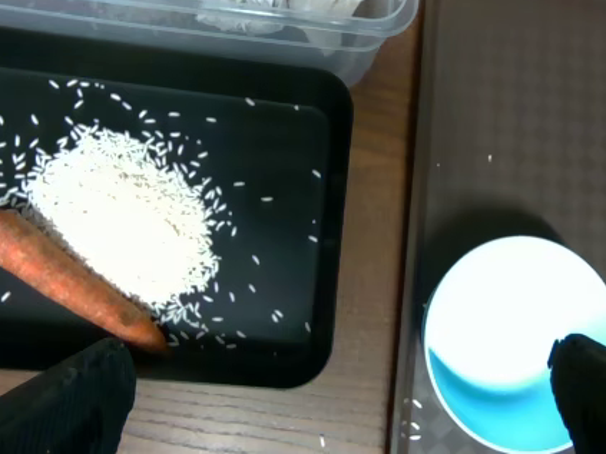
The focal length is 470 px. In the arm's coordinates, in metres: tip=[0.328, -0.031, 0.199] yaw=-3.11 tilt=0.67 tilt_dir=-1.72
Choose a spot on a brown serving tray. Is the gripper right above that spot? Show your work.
Brown serving tray: at (603, 138)
Spot straight below the gripper: (291, 314)
Offset right in the image ≈ 0.226 m
Offset up in the image ≈ 0.128 m
Image right, in the arm's axes = (cos(yaw), sin(yaw)) = (cos(-3.11), sin(-3.11)) = (-1.000, -0.032)
Image up, in the arm's axes = (-sin(yaw), cos(yaw)) = (0.032, -1.000)
Move = offset right × image right + offset up × image up = 0.226 × (-1.000, -0.032) + 0.128 × (0.032, -1.000) = (-0.222, -0.135) m
New position = tip + move = (0.328, -0.031) + (-0.222, -0.135) = (0.106, -0.166) m
Length of the move = √((-0.222)² + (-0.135)²) = 0.260 m
Lined up (within 0.02 m)? 0.260 ≥ 0.02, so no
